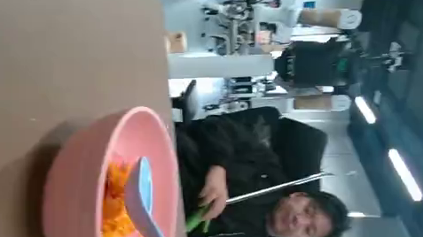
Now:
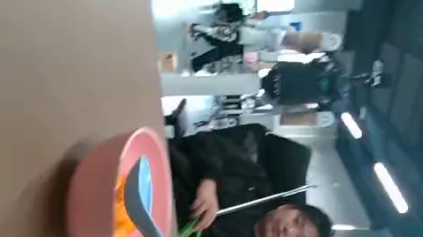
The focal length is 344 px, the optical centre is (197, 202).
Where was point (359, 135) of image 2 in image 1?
[373, 120]
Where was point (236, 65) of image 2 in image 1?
[247, 47]
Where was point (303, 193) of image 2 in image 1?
[317, 181]
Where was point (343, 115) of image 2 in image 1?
[357, 99]
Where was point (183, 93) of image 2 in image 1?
[192, 75]
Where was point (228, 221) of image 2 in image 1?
[238, 210]
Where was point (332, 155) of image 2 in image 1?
[345, 140]
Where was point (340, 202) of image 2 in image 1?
[350, 189]
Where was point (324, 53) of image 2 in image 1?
[342, 32]
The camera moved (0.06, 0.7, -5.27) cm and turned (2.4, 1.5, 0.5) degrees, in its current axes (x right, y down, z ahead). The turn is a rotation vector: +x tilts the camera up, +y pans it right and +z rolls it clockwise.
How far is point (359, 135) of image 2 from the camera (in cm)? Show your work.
In image 1: (373, 120)
Lens distortion: small
Corrected for the turn = (373, 120) rotated by (-2.4, -1.5, -0.5) degrees = (360, 135)
Disparity in x = 360 - 359 = 1 px, too small to triangulate
Depth ≈ 687.8 cm
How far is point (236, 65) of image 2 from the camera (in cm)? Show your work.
In image 1: (247, 47)
Lens distortion: small
Corrected for the turn = (247, 47) rotated by (-2.4, -1.5, -0.5) degrees = (236, 64)
Disparity in y = 64 - 65 = -1 px, too small to triangulate
Depth ≈ 536.1 cm
